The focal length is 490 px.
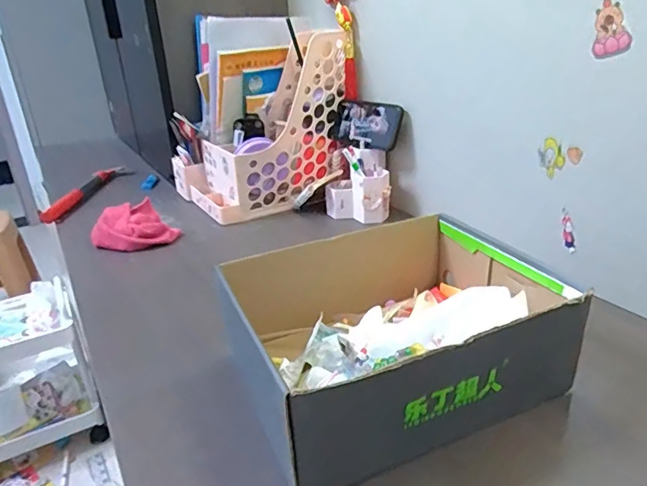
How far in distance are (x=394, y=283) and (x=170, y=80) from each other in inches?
30.02

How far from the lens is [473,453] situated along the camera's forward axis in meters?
0.403

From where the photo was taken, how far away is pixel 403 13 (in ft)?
2.607

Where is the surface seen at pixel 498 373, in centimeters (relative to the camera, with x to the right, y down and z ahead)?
(14.3, 10.7, 40.3)

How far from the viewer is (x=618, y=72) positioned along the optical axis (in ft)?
1.740

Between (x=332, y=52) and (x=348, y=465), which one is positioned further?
(x=332, y=52)

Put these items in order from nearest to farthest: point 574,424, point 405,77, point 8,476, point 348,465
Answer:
point 348,465 → point 574,424 → point 405,77 → point 8,476

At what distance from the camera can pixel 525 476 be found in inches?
15.15

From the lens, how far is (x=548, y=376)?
43.6 cm

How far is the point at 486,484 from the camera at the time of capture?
0.377 meters

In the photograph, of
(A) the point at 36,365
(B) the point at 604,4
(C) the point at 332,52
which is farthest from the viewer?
(A) the point at 36,365

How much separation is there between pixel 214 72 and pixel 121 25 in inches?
30.03

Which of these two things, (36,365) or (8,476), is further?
(36,365)

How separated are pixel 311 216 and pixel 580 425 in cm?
62.4

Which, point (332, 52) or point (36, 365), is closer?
point (332, 52)

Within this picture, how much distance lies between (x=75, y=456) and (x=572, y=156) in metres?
1.539

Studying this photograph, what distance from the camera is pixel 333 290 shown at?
0.587 metres

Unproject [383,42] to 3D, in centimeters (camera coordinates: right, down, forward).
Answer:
(10.5, -35.1, 85.9)

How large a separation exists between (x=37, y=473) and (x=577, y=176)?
1.585 m

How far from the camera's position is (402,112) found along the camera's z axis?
33.04 inches

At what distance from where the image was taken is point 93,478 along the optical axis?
1395 mm

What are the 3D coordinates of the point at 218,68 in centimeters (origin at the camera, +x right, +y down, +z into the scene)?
(-19.2, -32.0, 90.0)

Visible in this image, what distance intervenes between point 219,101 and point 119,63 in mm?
896
